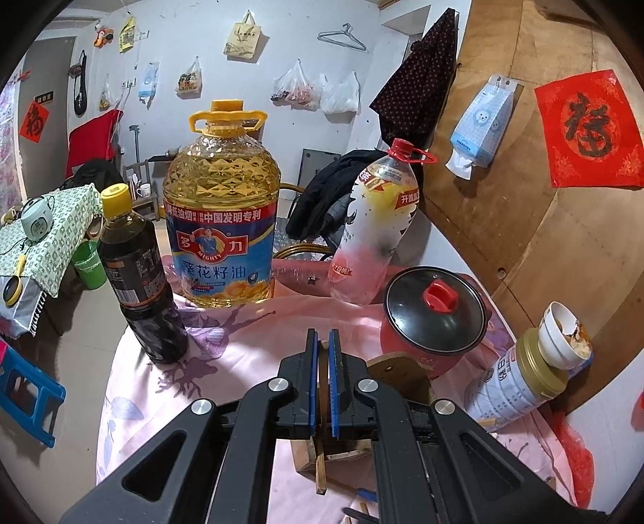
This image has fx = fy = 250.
How far is point [141, 180] from me, looking through this camera? No need to be exact. Answer: Roughly 1639 millimetres from the viewpoint.
Checking: how far is point [157, 117] from my camera right now? No need to be exact. Answer: Somewhere near 1535 millimetres.
Compared with point [389, 67], is point [516, 316] closer to the camera? Answer: yes
Compute the depth of point [507, 111] in camera coordinates. No need to be exact. Answer: Approximately 488 millimetres.
Estimate the true distance between point [157, 117] and point [389, 67]. No need to be exact. Answer: About 2034 millimetres apart.
Along the viewing direction, how far away is point [136, 332]? No need to be exact. Answer: Looks like 258 millimetres.
How far does point [359, 337] lie from the point of view of this shot? No need to be exact. Answer: It's about 433 millimetres away.
